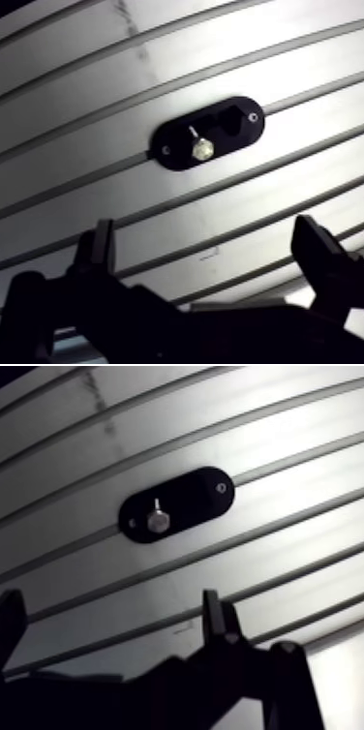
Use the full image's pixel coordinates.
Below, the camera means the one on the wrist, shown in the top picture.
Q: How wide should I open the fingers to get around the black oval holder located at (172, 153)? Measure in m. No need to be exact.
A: The black oval holder located at (172, 153): about 0.04 metres.
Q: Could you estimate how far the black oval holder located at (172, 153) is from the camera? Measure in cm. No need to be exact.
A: It's about 32 centimetres away.
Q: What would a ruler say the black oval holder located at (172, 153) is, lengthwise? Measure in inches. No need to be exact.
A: Estimated 4 inches.
